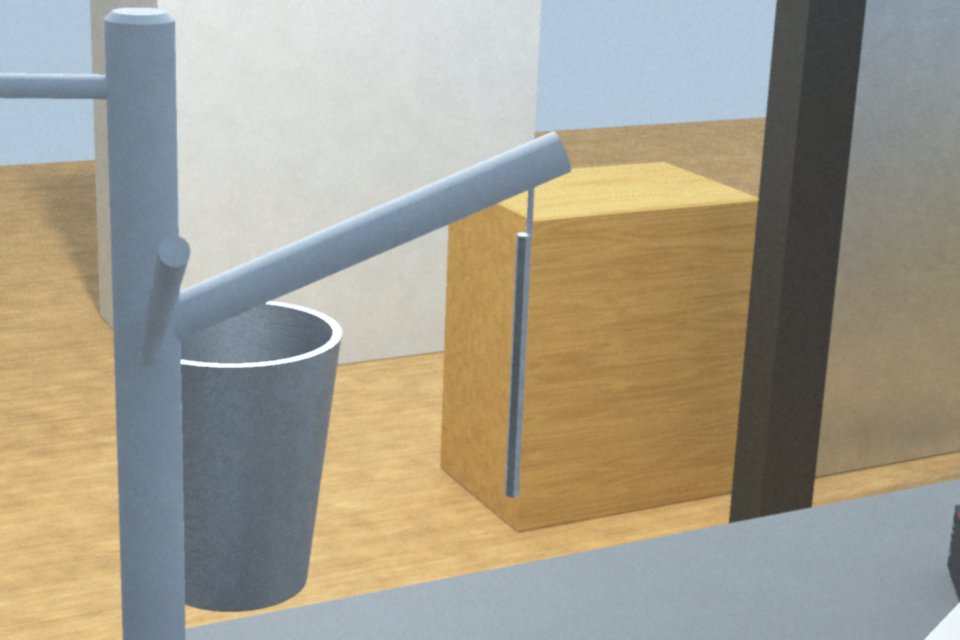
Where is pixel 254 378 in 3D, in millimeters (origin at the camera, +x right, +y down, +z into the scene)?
(-75, 19, 554)

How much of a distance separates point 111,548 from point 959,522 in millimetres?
1973

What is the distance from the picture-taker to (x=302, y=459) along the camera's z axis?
579mm

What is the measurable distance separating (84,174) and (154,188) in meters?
4.575

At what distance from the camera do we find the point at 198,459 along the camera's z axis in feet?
1.856

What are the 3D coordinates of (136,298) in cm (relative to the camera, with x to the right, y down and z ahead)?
(-8.8, -0.5, 42.7)

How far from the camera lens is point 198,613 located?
7.668ft

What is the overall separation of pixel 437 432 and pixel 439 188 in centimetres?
259.6

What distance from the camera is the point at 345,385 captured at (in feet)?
10.635

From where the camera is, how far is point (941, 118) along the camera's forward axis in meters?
2.779

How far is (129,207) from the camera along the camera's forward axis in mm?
420

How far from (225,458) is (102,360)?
2.840 metres

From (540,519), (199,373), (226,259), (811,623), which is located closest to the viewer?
(199,373)

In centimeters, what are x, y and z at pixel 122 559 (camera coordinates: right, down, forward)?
(-9.7, 6.5, 45.3)

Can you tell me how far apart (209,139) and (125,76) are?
2.722m

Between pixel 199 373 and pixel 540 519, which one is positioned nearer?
pixel 199 373

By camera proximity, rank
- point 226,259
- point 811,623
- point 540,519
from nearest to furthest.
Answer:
point 811,623, point 540,519, point 226,259

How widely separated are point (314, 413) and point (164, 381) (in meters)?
0.144

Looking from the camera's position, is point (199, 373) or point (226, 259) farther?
point (226, 259)

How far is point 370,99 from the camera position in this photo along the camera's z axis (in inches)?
126.41

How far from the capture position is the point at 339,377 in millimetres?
3284

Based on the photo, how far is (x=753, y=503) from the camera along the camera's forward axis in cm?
255.1

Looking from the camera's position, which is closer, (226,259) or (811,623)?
(811,623)
